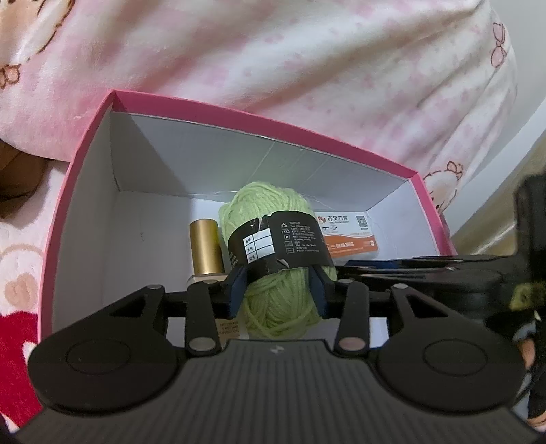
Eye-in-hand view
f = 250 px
Query: Judging by depth only, is the surface at x=432, y=389 nearer to the viewer than the surface at x=153, y=53? (Y/N)
Result: Y
Query: Which is nearer in depth, the surface at x=159, y=98 or the surface at x=268, y=145?
Result: the surface at x=159, y=98
Query: Of the surface at x=380, y=122 and the surface at x=222, y=32, which has the smaller depth?
Result: the surface at x=222, y=32
